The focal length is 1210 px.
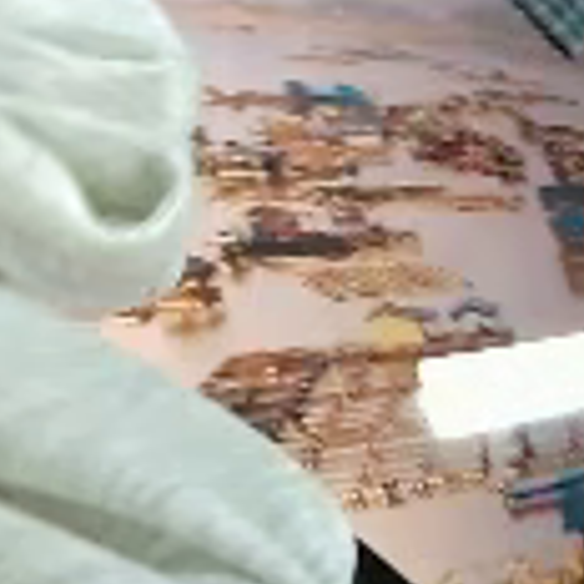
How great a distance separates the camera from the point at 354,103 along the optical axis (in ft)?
2.320

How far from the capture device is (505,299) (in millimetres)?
699

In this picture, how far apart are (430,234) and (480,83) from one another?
0.143 metres

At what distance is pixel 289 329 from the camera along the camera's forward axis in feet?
1.968

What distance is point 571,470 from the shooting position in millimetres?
663

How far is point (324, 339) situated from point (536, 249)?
189mm

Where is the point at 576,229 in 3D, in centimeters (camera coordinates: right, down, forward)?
(17.9, -4.0, 76.7)

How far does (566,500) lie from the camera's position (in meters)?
0.650

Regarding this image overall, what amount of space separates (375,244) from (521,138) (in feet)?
0.561

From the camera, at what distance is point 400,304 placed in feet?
2.133

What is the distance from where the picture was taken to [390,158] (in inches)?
27.60

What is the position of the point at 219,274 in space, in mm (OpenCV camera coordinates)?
(-35, -8, 593)

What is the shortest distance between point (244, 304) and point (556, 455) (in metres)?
0.202

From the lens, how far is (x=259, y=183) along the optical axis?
2.084 ft

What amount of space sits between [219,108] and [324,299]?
4.57 inches

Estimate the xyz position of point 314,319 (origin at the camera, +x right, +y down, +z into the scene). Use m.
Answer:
(0.011, 0.014, 0.612)

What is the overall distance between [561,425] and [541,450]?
0.026m

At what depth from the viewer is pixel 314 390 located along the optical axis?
0.590 metres
